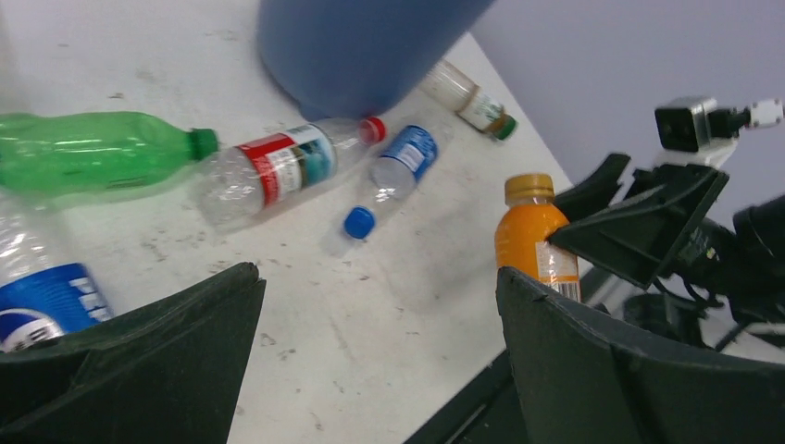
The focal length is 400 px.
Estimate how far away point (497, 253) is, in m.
0.334
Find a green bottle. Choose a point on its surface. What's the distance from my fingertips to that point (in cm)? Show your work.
Where the fingertips would meet: pixel (376, 272), depth ~ 14.9 cm
Green bottle: pixel (93, 152), depth ~ 29.8 cm
Forward = object depth - fingertip depth = 29.8 - 14.9 = 14.9 cm
Right of the fingertips ~ -21.8 cm
Down from the fingertips ~ -7.3 cm
Straight-line distance = sqrt(forward**2 + right**2 + down**2) = sqrt(14.9**2 + (-21.8)**2 + (-7.3)**2) = 27.4 cm
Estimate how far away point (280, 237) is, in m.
0.403
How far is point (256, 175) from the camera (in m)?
0.348
